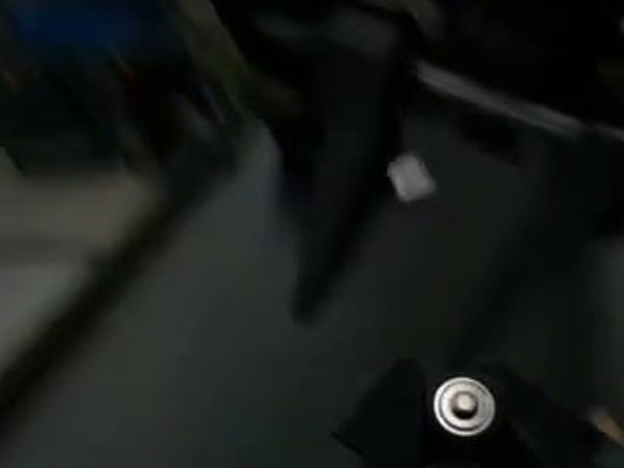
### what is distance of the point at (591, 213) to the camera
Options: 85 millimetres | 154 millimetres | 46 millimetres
154 millimetres

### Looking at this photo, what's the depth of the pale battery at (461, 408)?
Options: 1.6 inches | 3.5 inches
3.5 inches

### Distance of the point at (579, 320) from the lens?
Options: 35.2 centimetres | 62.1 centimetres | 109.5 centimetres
35.2 centimetres

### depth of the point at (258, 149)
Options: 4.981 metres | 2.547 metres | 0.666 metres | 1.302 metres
0.666 metres

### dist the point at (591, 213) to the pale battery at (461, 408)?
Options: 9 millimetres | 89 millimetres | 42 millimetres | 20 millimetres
89 millimetres

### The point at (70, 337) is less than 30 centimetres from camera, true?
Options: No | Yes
No

